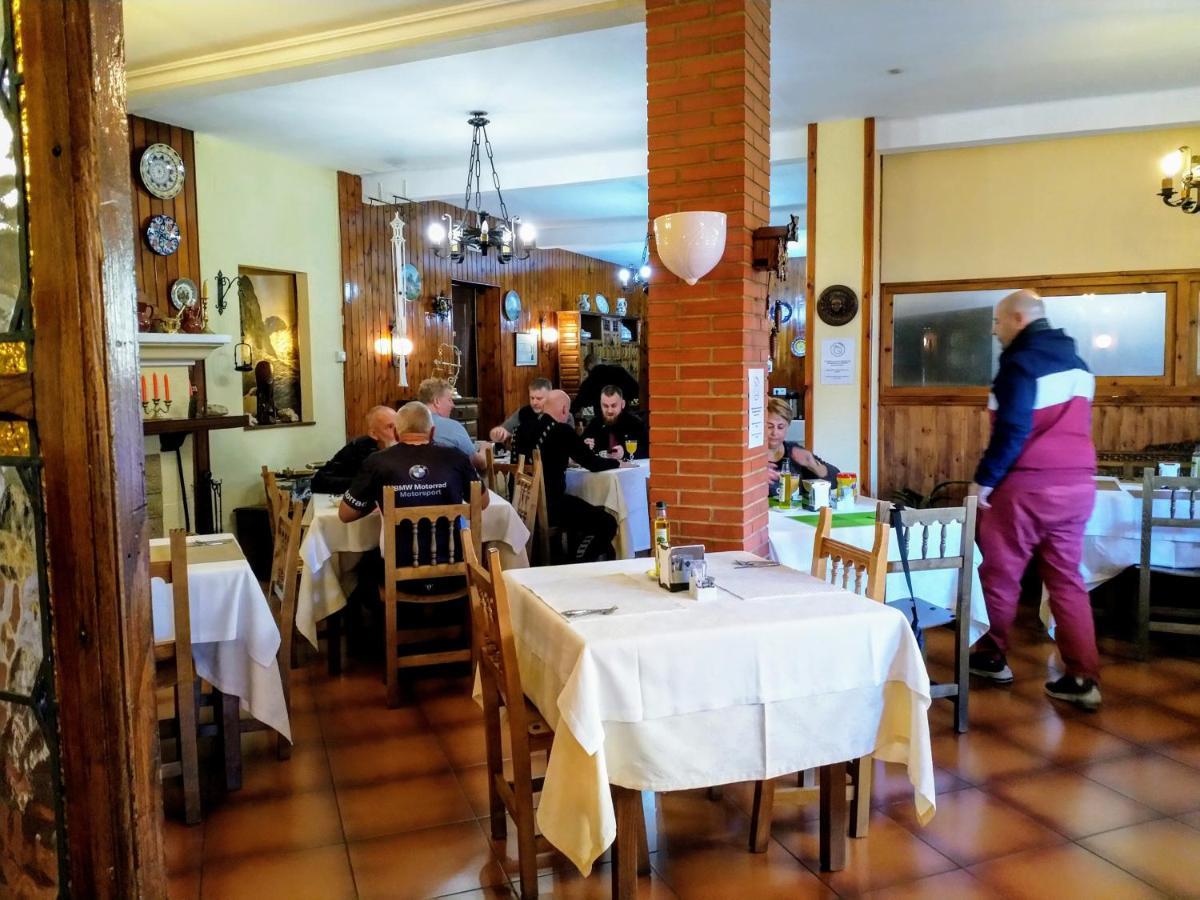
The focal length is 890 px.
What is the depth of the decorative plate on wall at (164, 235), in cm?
615.2
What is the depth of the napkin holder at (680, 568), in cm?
256.2
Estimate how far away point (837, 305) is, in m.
6.508
